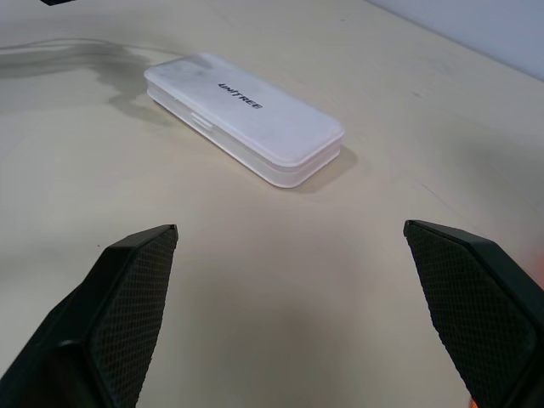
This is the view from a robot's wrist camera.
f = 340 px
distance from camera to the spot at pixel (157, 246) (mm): 87
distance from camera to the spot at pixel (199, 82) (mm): 296
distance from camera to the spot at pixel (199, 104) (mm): 271
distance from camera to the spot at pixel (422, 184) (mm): 286
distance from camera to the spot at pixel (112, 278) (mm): 65
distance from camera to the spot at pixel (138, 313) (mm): 72
